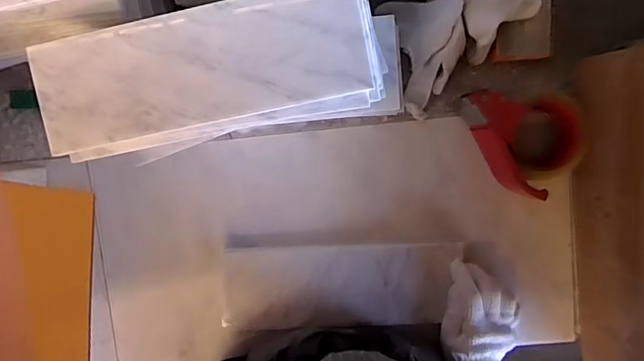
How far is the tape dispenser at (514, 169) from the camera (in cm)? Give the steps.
Edge pixels: (462, 117), (580, 117)
Real span ≈ 13.8 cm
Span in pixels = 580 − 462 = 118 px
Focal length ≈ 460 px
Depth = focal length × real span ÷ span in pixels = 460 × 13.8 ÷ 118 = 53.8 cm
